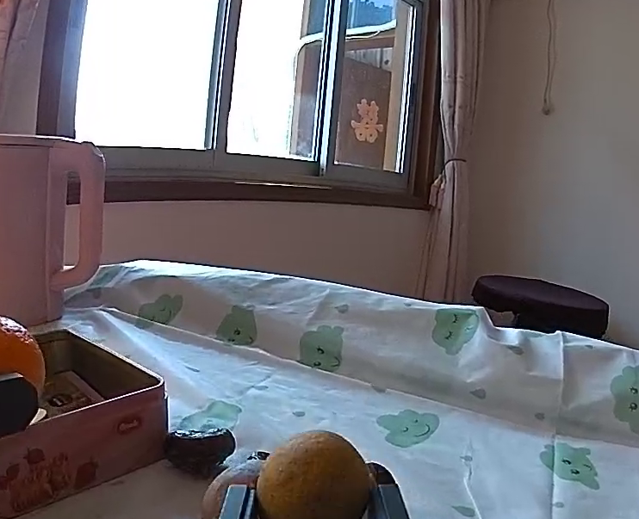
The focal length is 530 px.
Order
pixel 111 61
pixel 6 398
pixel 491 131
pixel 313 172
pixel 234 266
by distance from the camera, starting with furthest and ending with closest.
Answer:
pixel 491 131
pixel 313 172
pixel 234 266
pixel 111 61
pixel 6 398

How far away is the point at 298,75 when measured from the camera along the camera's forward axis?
1.973 metres

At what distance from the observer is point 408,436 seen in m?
0.361

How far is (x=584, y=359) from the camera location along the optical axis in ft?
1.389

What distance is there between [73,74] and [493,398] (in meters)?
1.291

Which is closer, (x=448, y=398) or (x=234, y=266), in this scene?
(x=448, y=398)

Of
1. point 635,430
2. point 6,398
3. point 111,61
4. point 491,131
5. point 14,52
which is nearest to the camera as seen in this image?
point 6,398

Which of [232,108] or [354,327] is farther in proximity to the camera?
[232,108]

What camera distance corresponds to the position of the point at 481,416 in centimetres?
40.3

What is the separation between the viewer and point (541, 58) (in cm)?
241.3

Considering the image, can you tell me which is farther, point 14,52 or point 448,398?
point 14,52

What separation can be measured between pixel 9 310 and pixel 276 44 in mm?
1601

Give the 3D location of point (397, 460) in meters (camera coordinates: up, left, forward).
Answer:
(-0.128, -0.051, 0.320)

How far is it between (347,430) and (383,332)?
14.2 centimetres

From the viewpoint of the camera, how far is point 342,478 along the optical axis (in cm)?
10.6

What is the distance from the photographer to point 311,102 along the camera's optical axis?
6.715 ft

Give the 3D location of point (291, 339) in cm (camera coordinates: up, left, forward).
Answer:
(-7.6, 2.7, 49.9)

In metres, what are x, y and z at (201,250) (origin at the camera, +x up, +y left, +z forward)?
(0.035, 0.366, 1.621)

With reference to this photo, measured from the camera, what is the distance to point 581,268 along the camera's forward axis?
232.2cm

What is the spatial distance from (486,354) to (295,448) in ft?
1.187

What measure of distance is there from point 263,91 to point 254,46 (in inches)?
6.78

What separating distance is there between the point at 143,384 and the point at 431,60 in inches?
96.08

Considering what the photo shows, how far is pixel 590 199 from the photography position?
2292mm
